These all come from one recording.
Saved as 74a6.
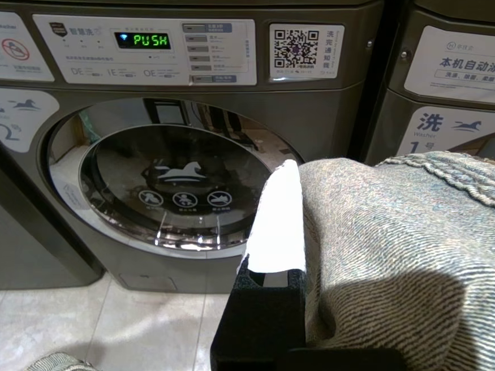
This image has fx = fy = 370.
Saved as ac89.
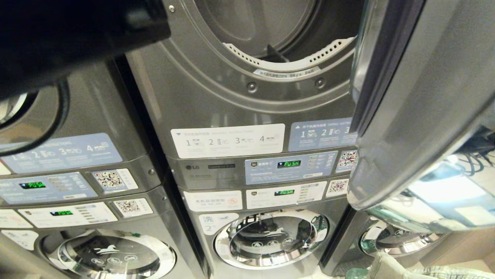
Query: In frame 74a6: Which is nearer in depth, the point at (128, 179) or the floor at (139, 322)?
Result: point at (128, 179)
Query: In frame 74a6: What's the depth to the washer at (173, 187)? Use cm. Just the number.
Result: 79.9
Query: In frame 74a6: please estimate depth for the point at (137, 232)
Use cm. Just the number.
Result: 92.7
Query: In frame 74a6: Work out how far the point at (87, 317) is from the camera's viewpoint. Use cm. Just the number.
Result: 124.7
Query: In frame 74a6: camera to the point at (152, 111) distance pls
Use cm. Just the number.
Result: 62.3
